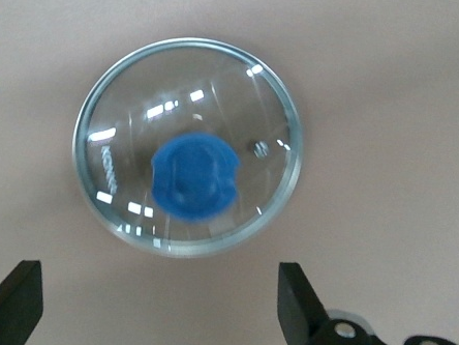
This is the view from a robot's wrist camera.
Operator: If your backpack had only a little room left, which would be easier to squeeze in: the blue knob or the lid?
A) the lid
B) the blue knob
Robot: B) the blue knob
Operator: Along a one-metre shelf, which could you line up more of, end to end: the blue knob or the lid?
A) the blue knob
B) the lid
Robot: A) the blue knob
